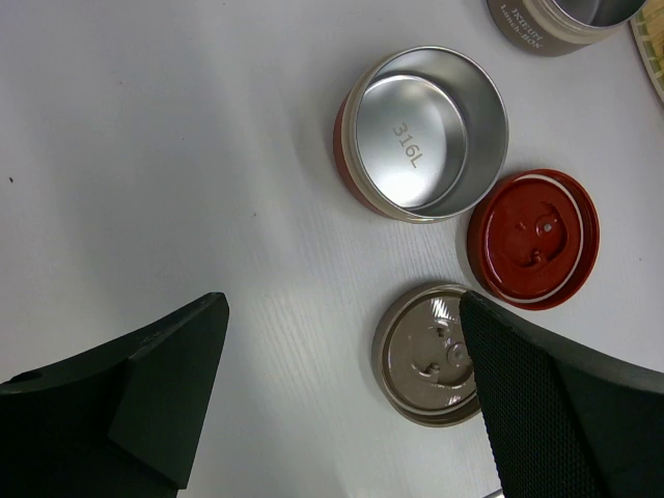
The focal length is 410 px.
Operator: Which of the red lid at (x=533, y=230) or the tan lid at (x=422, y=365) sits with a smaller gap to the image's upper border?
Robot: the red lid
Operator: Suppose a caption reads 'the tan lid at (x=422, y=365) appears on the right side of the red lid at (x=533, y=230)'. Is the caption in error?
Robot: yes
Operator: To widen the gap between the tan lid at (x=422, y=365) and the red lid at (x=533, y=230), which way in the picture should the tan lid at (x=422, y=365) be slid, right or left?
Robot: left
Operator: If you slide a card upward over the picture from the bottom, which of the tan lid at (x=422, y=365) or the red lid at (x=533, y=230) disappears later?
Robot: the red lid
